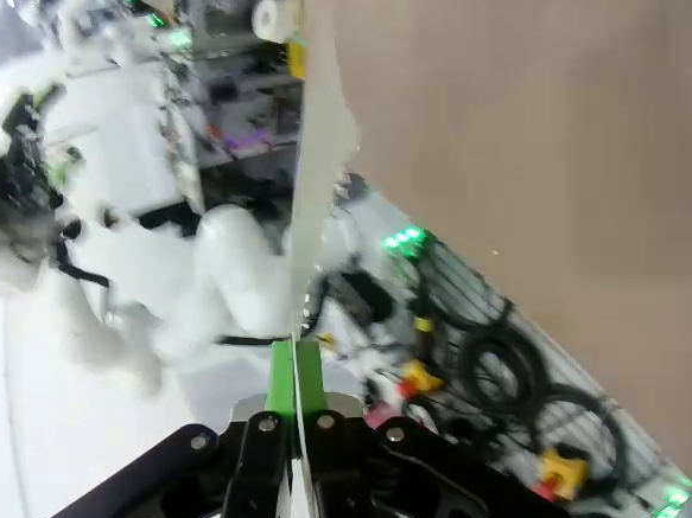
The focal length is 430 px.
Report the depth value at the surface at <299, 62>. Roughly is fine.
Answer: 81 inches
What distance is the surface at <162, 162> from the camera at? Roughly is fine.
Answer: 94 inches
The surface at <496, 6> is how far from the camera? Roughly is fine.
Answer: 15 inches
